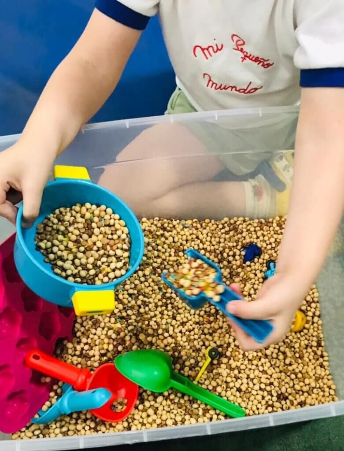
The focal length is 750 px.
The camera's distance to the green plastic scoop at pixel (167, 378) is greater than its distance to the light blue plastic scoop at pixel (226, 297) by 13.9 centimetres.
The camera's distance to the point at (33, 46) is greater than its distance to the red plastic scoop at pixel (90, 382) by 24.0 centimetres.
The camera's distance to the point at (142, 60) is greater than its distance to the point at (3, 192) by 35.0 centimetres.
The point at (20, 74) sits 111.4 centimetres from the camera.
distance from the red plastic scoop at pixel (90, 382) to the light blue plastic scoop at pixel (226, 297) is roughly 22.6 centimetres
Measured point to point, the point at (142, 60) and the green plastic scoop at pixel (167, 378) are 48.6 centimetres apart.
